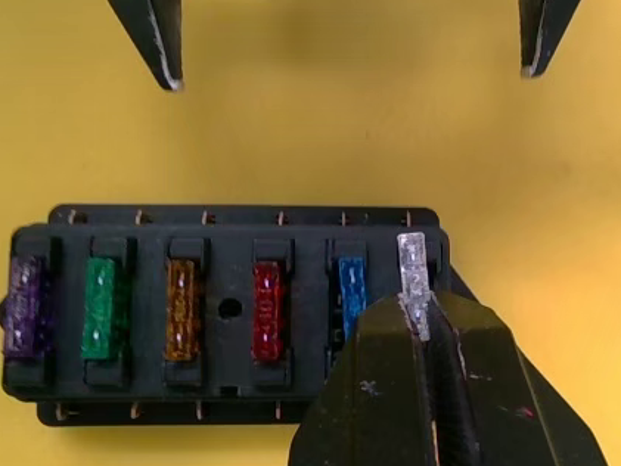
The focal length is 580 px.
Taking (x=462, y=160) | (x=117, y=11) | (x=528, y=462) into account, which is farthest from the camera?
(x=462, y=160)

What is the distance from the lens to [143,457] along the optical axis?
133mm

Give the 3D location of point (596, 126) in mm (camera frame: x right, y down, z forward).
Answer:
(74, -28, 144)

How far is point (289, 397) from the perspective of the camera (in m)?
0.124

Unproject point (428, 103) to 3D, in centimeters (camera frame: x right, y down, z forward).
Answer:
(3.0, -3.3, 14.6)

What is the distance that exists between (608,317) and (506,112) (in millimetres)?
58

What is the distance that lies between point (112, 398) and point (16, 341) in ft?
0.073

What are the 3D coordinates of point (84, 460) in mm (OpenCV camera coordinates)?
(-51, 51, 133)

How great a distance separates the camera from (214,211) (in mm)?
140

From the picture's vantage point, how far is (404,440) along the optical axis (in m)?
0.061

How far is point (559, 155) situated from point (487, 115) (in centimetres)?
2.1

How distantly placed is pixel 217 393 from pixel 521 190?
0.087 metres

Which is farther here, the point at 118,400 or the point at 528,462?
the point at 118,400

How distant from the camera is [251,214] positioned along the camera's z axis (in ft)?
0.459

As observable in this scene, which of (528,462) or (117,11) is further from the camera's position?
(117,11)

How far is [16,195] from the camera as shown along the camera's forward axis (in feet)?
0.470

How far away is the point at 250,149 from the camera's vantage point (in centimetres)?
14.4

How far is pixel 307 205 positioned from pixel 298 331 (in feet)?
0.105

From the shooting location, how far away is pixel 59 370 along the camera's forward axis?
0.124 m

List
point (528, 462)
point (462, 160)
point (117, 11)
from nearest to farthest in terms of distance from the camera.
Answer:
1. point (528, 462)
2. point (117, 11)
3. point (462, 160)

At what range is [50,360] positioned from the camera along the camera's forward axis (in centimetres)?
12.4

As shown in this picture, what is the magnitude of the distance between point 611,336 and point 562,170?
4.4 centimetres

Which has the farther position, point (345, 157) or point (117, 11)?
point (345, 157)
